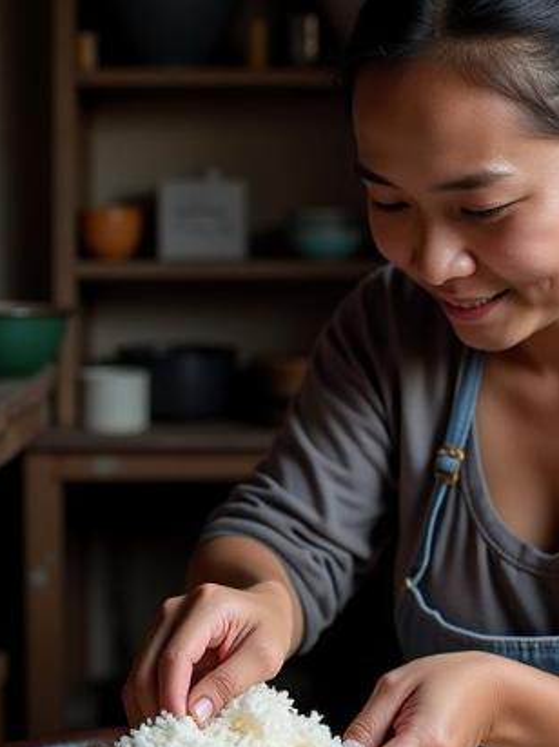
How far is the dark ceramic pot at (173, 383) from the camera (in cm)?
382.4
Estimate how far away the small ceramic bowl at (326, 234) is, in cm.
384.2
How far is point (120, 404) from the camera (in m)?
3.66
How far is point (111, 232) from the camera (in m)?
3.86
